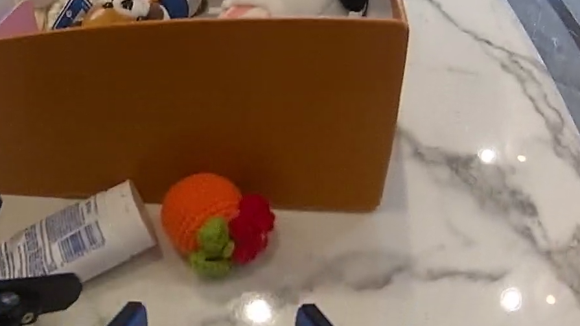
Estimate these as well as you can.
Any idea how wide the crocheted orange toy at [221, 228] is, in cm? Just about 4.2 cm.
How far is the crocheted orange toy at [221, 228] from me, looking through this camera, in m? That's 0.219 m.
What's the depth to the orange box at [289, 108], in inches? Looks like 8.4 in.
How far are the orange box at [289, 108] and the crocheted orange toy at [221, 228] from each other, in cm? It's about 6.2 cm.
